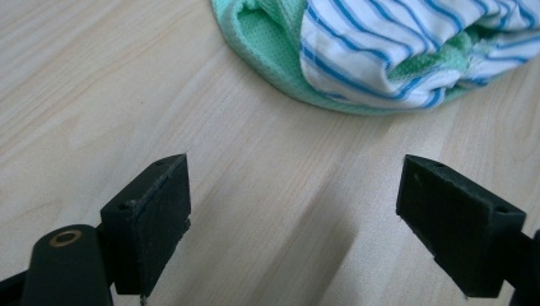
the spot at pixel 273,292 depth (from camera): 4 inches.
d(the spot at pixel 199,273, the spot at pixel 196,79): 3 inches.
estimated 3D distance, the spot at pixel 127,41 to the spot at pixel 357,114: 5 inches.
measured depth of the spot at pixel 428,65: 5 inches.
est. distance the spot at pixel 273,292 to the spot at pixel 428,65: 5 inches.
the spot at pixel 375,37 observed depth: 5 inches.
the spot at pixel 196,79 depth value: 5 inches.
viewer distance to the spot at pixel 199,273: 4 inches.
